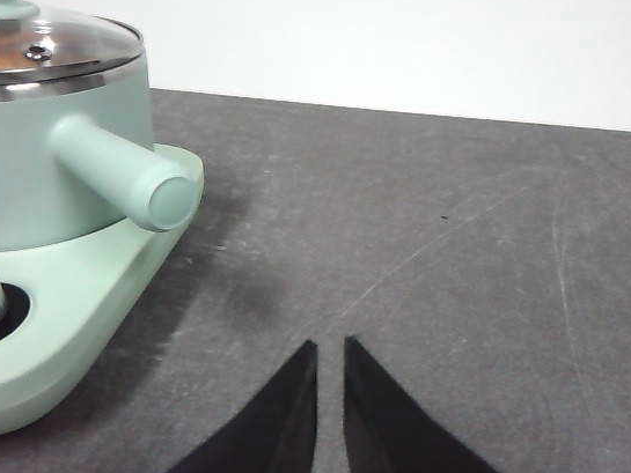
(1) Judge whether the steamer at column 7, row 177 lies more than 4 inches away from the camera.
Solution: Yes.
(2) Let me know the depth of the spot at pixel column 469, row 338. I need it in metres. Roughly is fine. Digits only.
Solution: 0.32
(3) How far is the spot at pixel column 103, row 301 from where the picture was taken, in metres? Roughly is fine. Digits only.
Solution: 0.25
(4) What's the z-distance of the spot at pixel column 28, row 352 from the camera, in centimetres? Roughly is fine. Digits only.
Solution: 22
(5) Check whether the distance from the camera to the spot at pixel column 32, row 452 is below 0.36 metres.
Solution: Yes.
